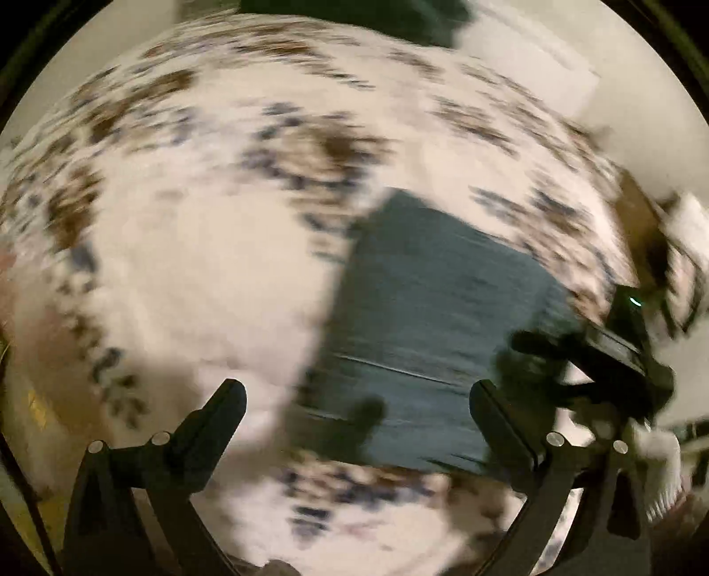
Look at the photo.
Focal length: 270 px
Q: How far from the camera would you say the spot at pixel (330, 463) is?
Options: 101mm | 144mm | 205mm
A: 205mm
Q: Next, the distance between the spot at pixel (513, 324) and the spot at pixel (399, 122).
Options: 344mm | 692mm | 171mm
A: 344mm
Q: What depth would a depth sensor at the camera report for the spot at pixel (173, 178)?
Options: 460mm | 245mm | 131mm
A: 245mm
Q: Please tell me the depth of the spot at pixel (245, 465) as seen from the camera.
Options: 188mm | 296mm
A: 188mm
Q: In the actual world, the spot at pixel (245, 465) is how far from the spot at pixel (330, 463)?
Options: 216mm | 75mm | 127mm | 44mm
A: 75mm
